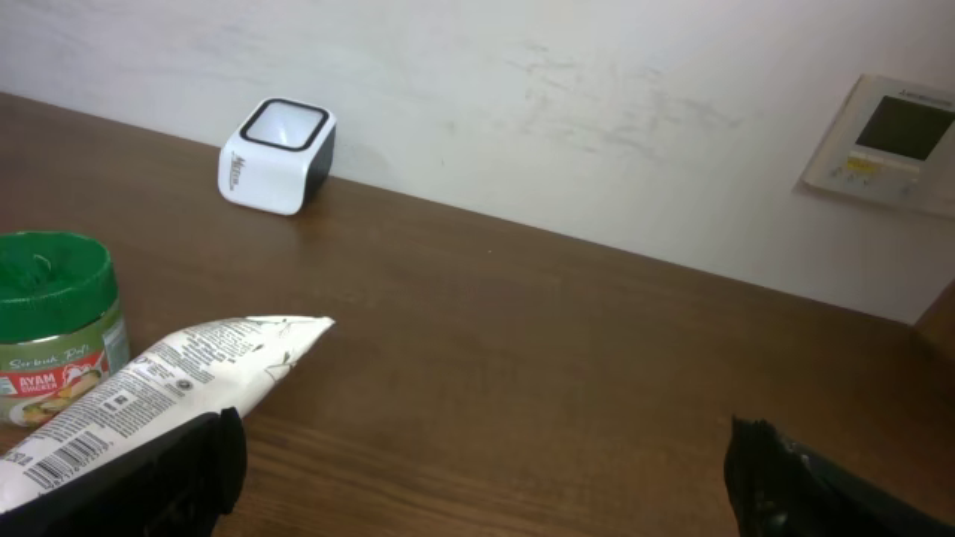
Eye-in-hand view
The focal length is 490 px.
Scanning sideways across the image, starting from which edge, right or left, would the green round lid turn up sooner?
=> left
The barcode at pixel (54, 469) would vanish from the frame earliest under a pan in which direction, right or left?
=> right
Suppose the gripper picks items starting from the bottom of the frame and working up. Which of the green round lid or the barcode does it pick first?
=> the barcode
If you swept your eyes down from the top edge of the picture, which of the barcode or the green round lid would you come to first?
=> the green round lid
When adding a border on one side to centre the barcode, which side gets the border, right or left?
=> left
